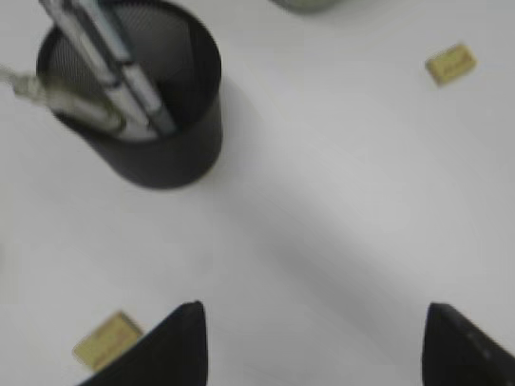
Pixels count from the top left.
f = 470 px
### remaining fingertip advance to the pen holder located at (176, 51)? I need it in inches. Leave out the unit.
6.0

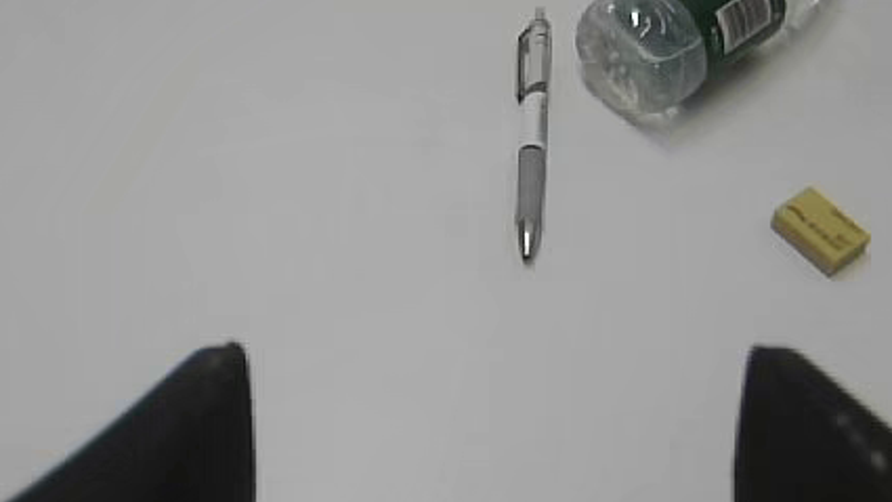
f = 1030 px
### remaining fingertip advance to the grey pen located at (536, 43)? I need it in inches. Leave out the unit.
14.8

